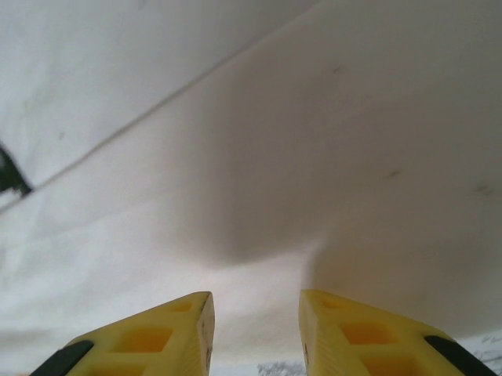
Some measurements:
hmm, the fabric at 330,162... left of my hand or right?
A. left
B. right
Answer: B.
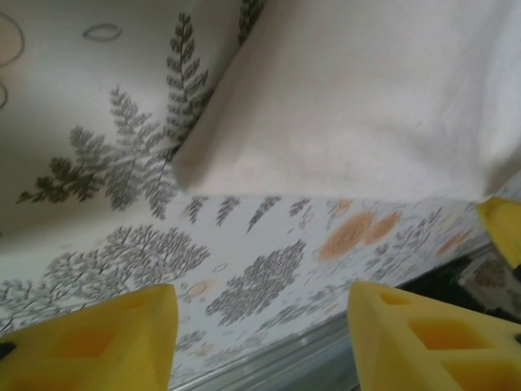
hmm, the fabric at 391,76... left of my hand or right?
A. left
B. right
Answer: B.
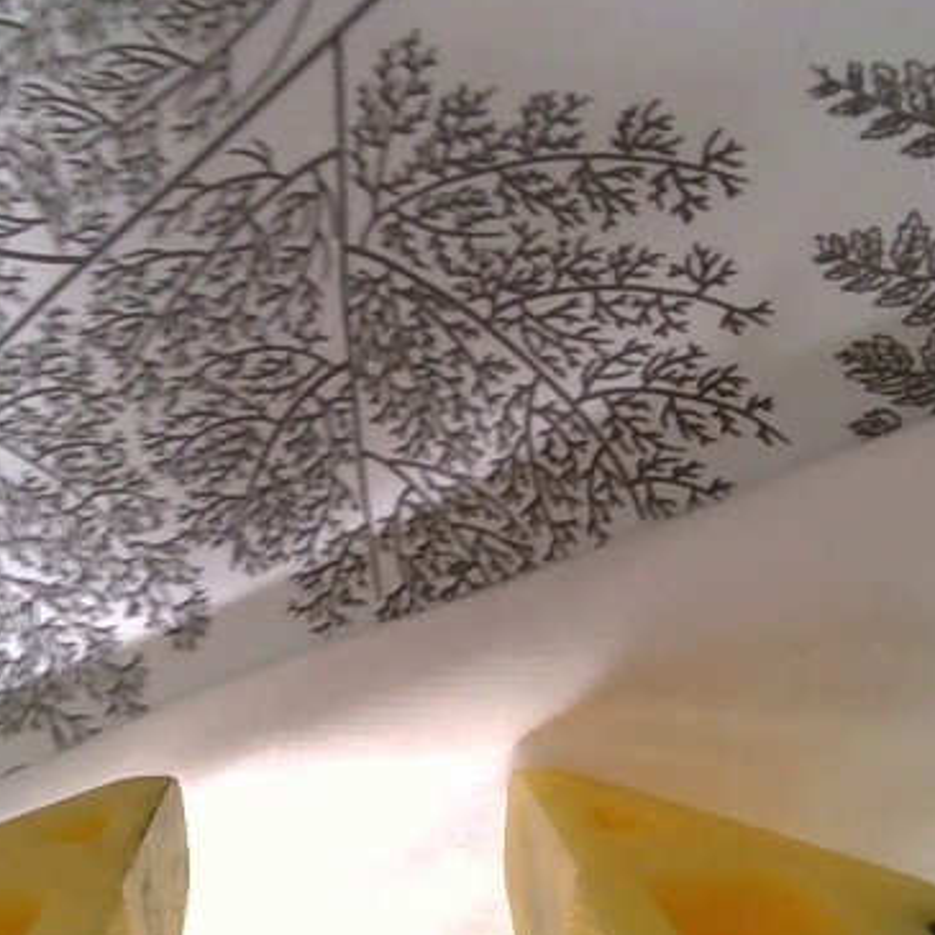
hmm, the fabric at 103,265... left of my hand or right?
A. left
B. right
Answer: A.
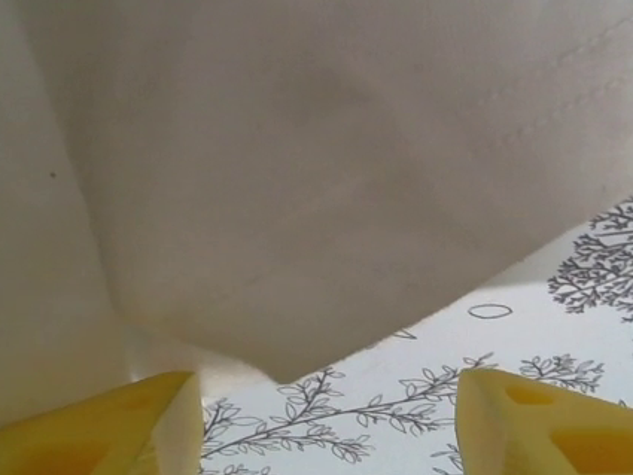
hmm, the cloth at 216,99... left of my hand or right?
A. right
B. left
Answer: B.
